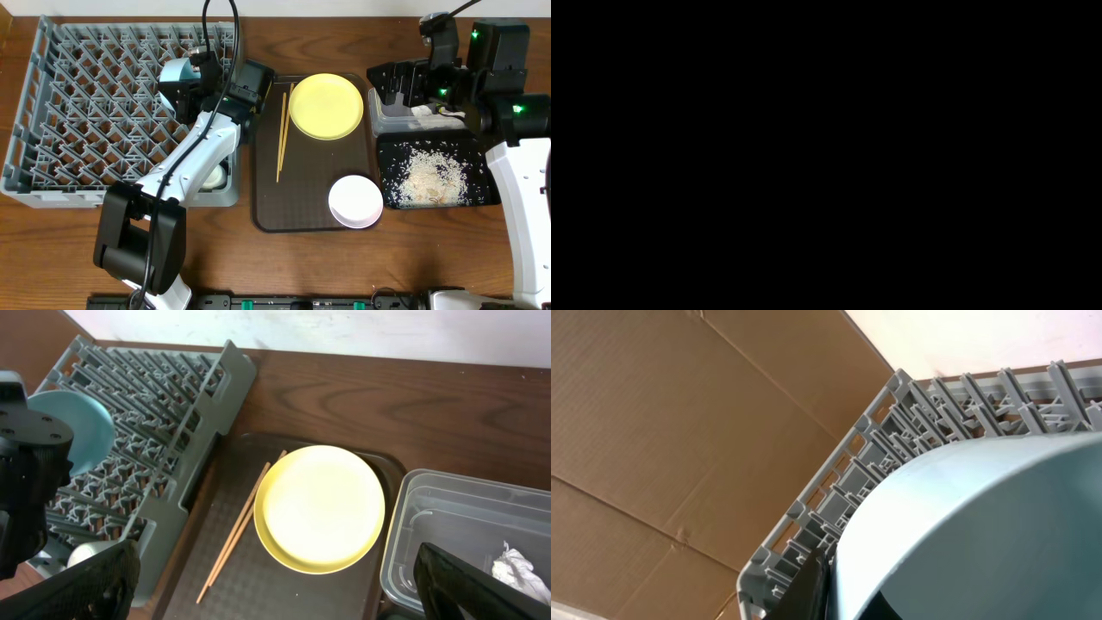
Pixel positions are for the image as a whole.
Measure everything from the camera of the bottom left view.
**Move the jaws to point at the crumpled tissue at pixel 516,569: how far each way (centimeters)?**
right by 25.5 centimetres / down by 15.1 centimetres

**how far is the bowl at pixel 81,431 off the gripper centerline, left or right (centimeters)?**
left by 25.1 centimetres

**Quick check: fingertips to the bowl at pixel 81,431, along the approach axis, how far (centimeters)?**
about 27.3 centimetres

